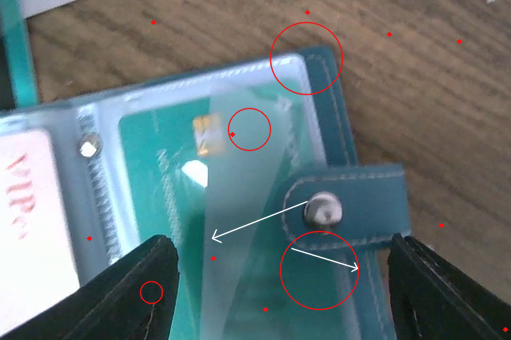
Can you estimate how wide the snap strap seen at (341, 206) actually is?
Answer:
0.021 metres
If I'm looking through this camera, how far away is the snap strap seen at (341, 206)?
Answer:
0.090 metres
